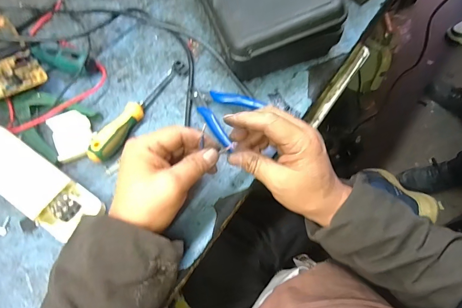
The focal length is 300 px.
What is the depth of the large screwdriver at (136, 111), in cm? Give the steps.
Opposite edges: (89, 159), (184, 64)
Real size parallel to the image plane ≈ 17.6 cm
Size in pixels = √((184 - 89)² + (159 - 64)²) = 134 px
Distance from the camera = focal length × real size / size in pixels = 300 × 17.6 / 134 = 39.4 cm
